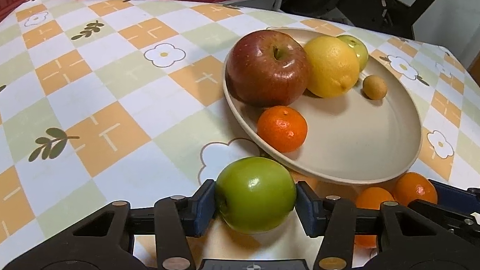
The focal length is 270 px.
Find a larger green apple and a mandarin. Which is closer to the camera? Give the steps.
Larger green apple: pixel (256, 194), depth: about 12.6 cm
Mandarin: pixel (283, 128), depth: about 18.4 cm
Depths: 12.6 < 18.4
Closer: larger green apple
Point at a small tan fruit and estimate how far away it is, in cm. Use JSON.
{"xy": [375, 87], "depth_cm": 25.4}
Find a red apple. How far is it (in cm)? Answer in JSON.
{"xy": [269, 68], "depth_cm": 18.7}
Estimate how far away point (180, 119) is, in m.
0.21
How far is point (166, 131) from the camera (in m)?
0.20
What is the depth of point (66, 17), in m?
0.28
